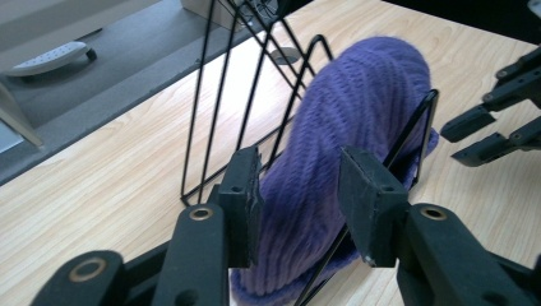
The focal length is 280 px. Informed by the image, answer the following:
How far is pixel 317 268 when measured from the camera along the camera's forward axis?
17.3cm

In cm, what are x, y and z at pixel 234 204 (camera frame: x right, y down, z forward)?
(-1.0, 1.4, 7.5)

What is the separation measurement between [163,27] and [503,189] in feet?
6.182

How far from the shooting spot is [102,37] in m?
1.693

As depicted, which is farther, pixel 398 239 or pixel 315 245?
pixel 315 245

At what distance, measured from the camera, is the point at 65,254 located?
10.49 inches

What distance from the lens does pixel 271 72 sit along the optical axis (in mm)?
416

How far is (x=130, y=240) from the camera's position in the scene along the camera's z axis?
27.1cm

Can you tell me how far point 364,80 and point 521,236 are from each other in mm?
244

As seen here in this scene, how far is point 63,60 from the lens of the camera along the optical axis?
1.425 metres

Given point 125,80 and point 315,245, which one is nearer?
point 315,245

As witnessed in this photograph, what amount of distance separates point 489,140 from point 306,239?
192mm

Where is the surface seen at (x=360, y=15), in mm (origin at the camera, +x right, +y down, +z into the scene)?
(162, -249, 499)

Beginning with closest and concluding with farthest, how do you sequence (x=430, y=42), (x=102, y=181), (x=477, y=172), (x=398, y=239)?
(x=398, y=239) < (x=477, y=172) < (x=102, y=181) < (x=430, y=42)

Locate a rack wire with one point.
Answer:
[217,101]

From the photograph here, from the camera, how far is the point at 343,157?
98 mm

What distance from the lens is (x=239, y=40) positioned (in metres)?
1.571

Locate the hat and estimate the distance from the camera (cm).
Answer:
(357,103), 12.0 cm

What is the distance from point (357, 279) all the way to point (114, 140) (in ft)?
1.066
